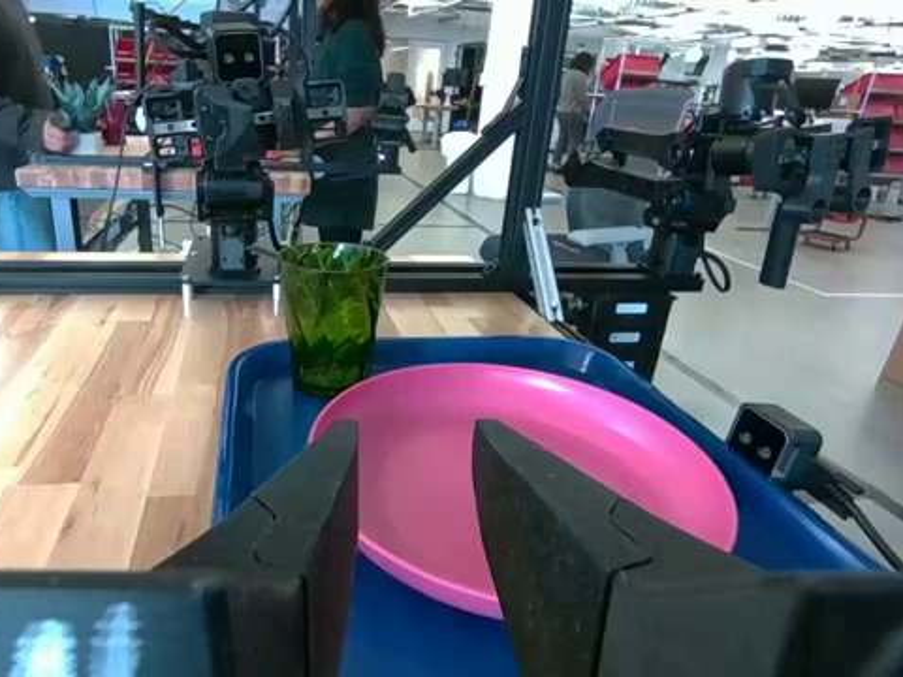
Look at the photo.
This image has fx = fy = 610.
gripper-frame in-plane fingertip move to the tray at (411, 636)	right: 0.011 m / down: 0.180 m
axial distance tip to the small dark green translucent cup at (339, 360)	0.365 m
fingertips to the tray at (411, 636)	0.225 m
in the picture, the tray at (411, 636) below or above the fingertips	below
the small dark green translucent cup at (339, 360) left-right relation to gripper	left
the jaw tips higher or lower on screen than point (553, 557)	higher
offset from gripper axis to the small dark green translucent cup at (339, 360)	left: 0.034 m / down: 0.126 m
